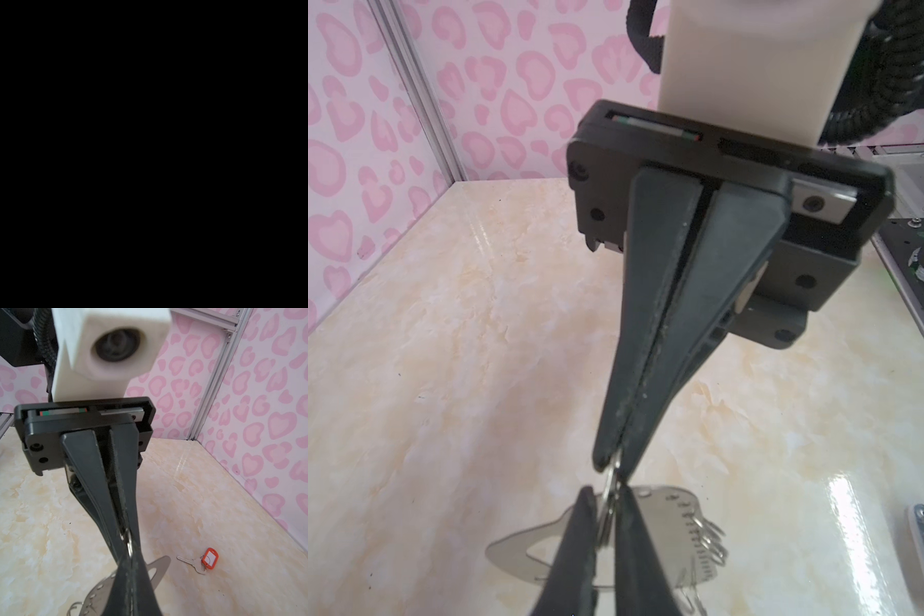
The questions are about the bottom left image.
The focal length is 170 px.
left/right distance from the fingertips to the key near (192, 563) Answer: 11 centimeters right to line up with the key near (192, 563).
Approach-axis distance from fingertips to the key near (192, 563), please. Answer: 14 centimeters from the fingertips.
